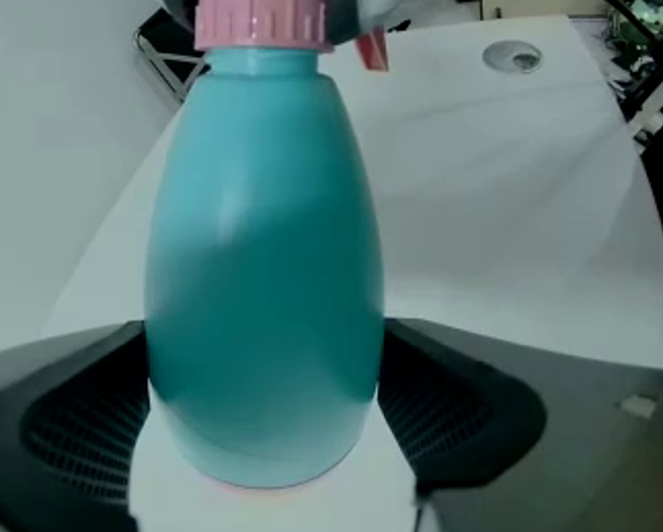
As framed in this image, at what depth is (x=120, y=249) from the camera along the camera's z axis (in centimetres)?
32.2

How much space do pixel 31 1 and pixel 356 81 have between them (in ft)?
3.605

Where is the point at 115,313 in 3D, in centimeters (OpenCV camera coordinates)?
(-21.7, 6.1, 28.3)

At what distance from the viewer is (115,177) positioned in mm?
921

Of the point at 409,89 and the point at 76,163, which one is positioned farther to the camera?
the point at 76,163

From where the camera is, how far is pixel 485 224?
0.213 metres

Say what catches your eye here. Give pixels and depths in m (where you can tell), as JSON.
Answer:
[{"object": "bottle", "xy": [267, 253], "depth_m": 0.059}, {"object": "pink collar", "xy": [267, 7]}]

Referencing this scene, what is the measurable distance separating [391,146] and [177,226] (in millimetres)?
243

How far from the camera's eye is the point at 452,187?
23.1cm

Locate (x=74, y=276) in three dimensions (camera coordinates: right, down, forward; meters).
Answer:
(-0.328, 0.034, 0.329)

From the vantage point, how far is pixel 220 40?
0.156ft

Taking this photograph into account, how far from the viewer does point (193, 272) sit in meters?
0.060

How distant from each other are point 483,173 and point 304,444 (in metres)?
0.221

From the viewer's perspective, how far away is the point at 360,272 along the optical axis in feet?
0.225

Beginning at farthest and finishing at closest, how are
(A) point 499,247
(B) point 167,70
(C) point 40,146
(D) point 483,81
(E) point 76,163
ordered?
(B) point 167,70
(E) point 76,163
(C) point 40,146
(D) point 483,81
(A) point 499,247

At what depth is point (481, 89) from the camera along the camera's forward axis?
25.7 centimetres

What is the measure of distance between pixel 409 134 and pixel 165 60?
3.632ft

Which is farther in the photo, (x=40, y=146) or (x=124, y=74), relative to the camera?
(x=124, y=74)
